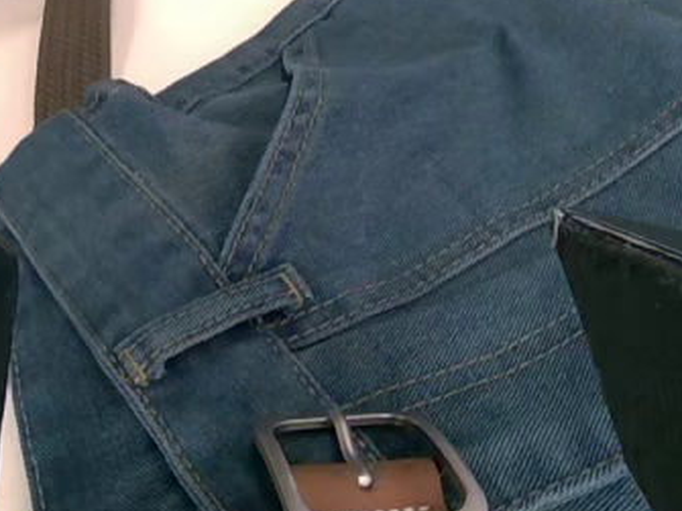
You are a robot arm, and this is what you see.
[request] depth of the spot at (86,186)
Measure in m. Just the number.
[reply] 0.260
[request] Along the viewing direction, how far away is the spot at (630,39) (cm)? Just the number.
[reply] 28.8
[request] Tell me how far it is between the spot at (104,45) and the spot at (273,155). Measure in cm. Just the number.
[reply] 12.2
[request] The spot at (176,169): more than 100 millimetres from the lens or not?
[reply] yes
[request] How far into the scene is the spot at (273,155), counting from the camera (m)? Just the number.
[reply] 0.262
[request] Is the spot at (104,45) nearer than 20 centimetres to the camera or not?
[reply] no
